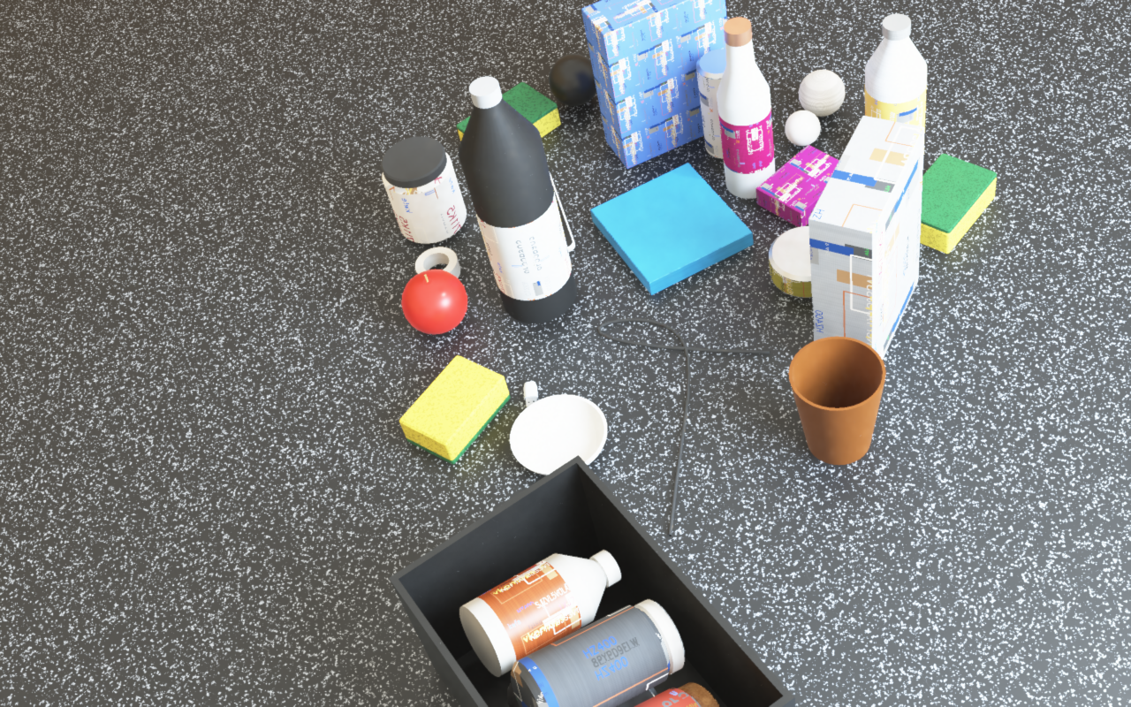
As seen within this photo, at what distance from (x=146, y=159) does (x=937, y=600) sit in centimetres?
121.5

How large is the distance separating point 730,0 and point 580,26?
21.1cm

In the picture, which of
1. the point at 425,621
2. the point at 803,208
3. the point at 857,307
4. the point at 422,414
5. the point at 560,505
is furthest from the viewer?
the point at 803,208

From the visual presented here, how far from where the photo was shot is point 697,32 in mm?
1624

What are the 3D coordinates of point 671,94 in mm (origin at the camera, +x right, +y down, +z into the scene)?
(129, -314, 1672)

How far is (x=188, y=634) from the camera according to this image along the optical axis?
1.391m

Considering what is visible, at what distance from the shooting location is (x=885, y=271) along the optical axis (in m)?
1.373

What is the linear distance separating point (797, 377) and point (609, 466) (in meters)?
0.219

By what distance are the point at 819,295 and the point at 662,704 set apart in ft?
1.518

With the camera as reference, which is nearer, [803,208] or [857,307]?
[857,307]

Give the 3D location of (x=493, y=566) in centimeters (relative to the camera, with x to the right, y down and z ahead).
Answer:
(-6.6, 19.5, 126.1)

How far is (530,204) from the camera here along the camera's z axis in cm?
145.1

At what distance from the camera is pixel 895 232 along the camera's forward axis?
4.486 ft

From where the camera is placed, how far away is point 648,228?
162.3 cm

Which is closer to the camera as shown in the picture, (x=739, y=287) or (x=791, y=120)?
(x=739, y=287)

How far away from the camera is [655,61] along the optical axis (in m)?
1.627

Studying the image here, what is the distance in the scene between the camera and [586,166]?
1.741 m

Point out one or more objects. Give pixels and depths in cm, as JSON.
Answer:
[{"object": "ball", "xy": [802, 128], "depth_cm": 166.8}, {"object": "bottle", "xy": [516, 208], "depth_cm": 144.7}]
